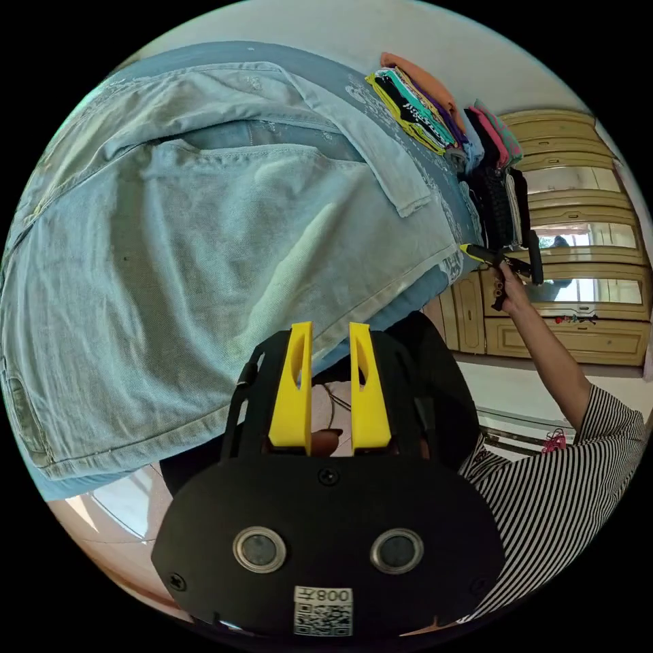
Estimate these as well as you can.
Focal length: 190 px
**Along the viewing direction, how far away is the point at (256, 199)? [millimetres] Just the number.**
244

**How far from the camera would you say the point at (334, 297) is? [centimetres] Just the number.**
32.8

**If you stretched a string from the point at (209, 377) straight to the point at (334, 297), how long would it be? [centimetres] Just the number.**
23.2

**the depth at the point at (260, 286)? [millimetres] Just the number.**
260

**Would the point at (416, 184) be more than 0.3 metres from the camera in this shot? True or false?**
true

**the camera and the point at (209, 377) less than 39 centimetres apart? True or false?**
true

